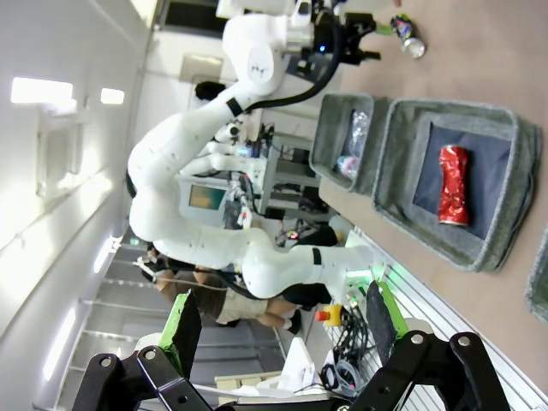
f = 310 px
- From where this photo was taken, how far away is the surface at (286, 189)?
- about 259.3 cm
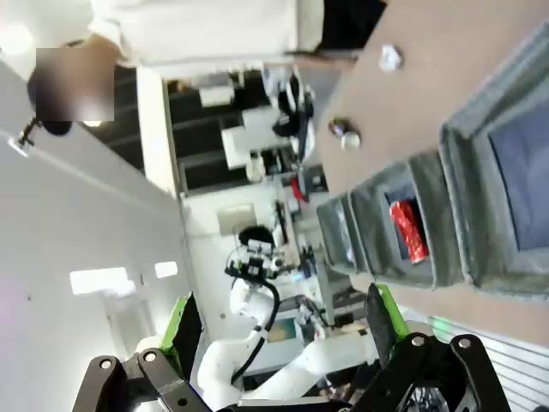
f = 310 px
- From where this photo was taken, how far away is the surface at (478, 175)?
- about 36.0 cm
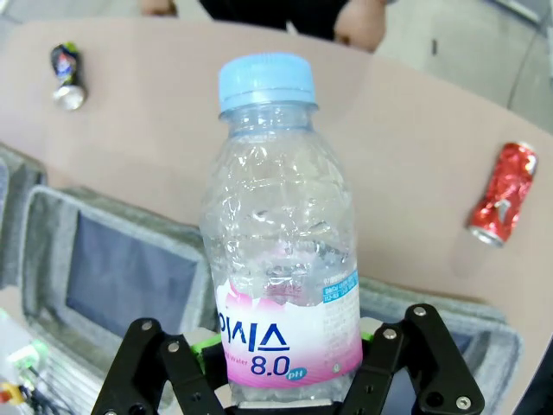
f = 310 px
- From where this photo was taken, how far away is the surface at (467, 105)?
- about 33.9 cm
